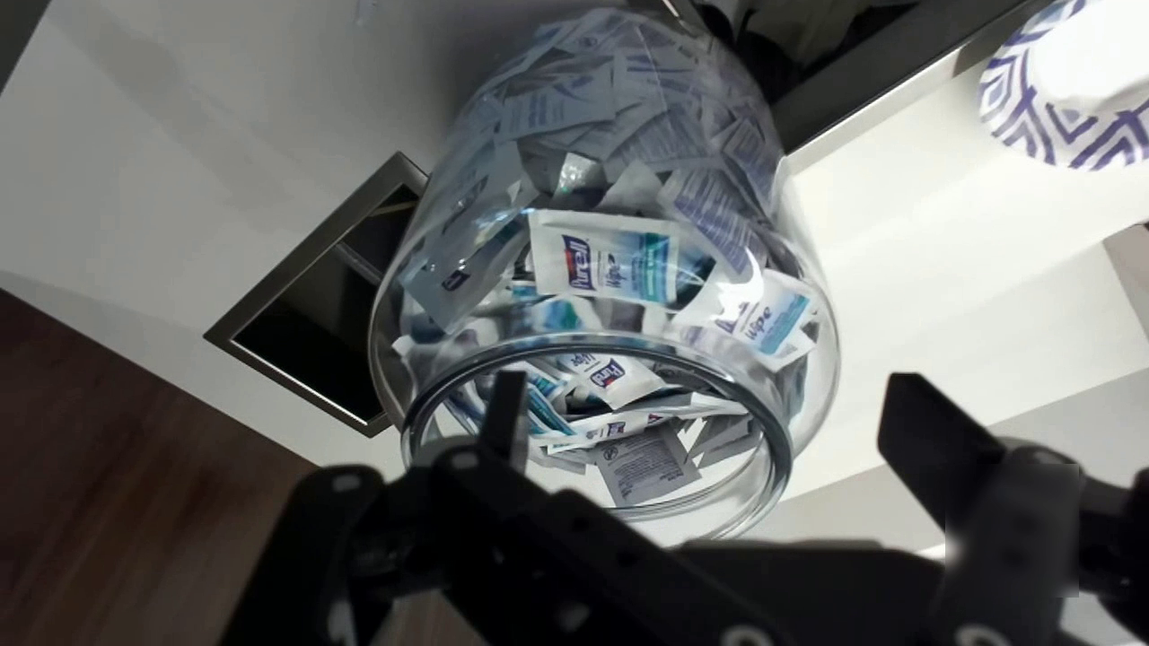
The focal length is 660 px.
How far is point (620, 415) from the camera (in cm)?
35.2
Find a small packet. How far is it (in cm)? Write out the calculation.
Location: (616, 248)
Edge pixels: (533, 249), (677, 263)
Size in pixels = √((677 − 533)² + (263 − 249)²) = 145 px
True size ≈ 5.9 cm
Depth = focal length × true size ÷ size in pixels = 660 × 5.9 ÷ 145 = 26.9 cm
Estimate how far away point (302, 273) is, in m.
0.540
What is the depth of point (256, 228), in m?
0.510
